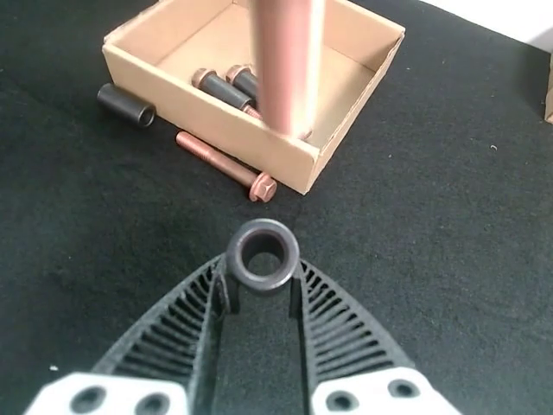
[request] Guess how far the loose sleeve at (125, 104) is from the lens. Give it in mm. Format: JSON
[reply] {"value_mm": 255}
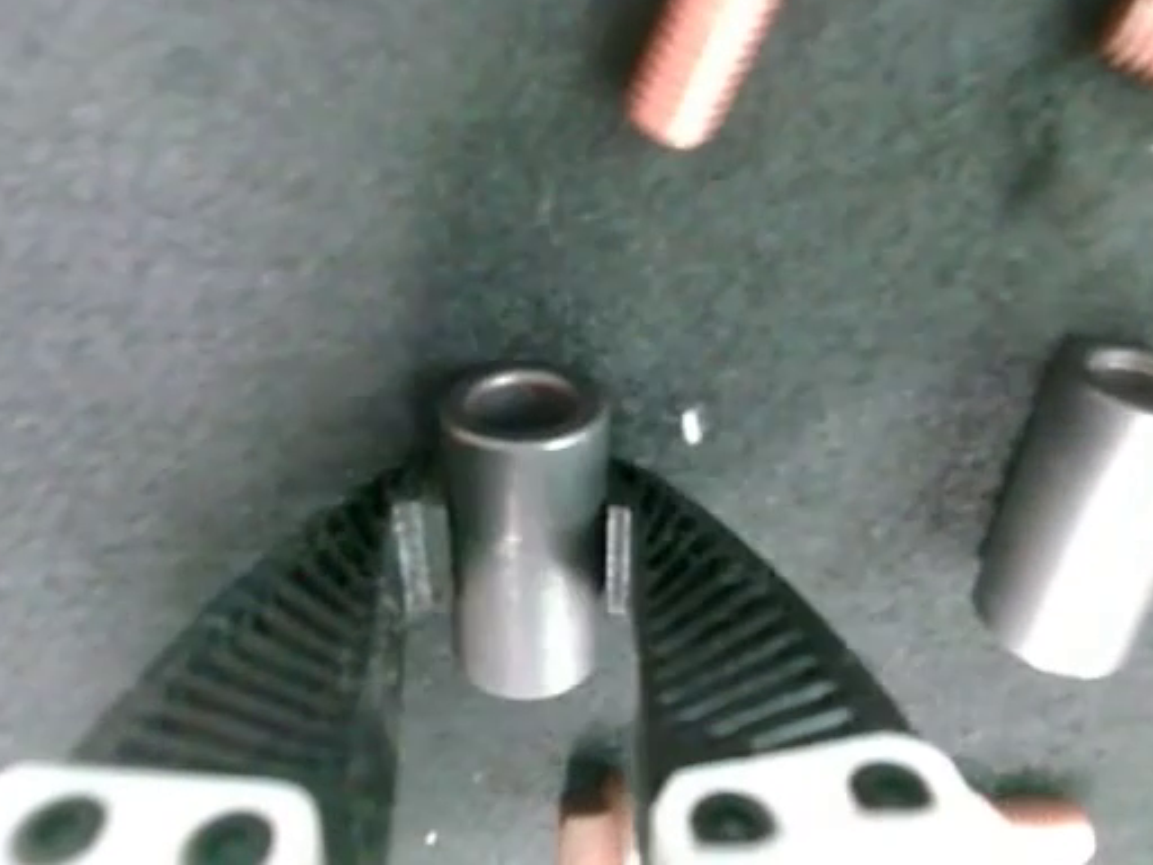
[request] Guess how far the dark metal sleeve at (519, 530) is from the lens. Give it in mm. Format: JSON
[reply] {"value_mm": 107}
